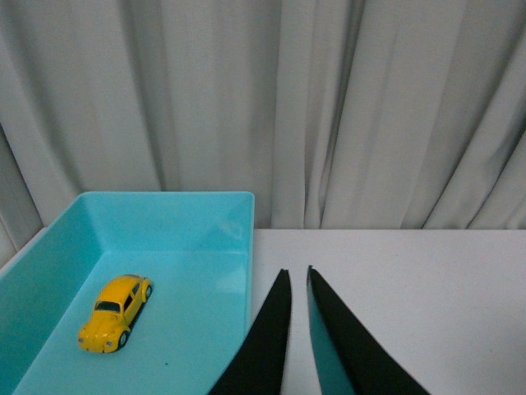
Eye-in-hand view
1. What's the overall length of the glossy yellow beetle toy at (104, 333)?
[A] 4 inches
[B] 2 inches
A
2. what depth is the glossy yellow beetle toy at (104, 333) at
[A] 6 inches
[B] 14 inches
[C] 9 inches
B
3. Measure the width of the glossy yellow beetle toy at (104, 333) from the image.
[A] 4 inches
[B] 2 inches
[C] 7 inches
B
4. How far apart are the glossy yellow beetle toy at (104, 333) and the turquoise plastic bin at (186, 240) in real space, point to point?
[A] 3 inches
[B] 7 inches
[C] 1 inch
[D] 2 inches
B
